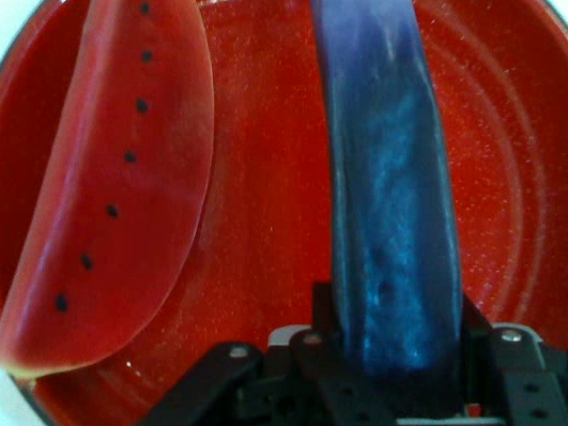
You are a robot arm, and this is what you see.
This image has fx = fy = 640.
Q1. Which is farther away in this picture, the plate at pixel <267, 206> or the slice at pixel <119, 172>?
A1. The plate is the farther one.

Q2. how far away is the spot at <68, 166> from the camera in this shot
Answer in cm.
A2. Roughly 18.9 centimeters.

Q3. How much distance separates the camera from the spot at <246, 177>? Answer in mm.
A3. Roughly 269 millimeters.

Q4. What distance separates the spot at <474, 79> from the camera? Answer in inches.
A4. 10.6 inches from the camera.

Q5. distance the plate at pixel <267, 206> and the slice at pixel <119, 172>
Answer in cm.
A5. Just about 7.7 centimeters.

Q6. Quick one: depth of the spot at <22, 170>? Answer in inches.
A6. 9.8 inches.

